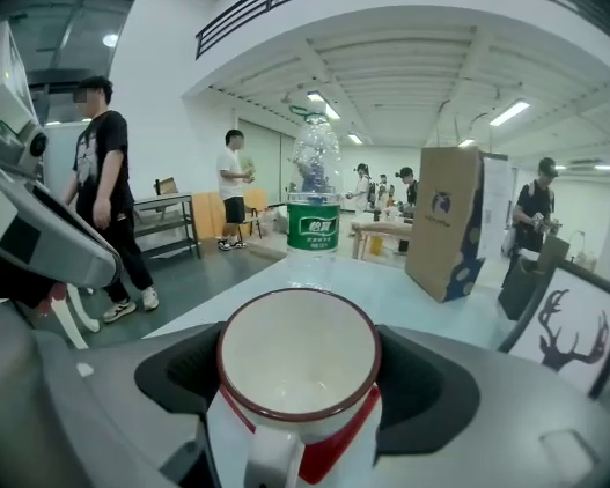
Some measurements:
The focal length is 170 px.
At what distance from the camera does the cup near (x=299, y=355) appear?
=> 7 cm.
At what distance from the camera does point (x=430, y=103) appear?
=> 223 cm.
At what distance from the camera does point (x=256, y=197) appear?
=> 366 cm.
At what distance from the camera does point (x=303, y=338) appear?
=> 7 cm.
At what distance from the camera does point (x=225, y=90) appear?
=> 243 cm.
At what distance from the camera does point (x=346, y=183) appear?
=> 507 cm.
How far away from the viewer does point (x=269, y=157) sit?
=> 414 cm.
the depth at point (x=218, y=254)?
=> 219 cm.
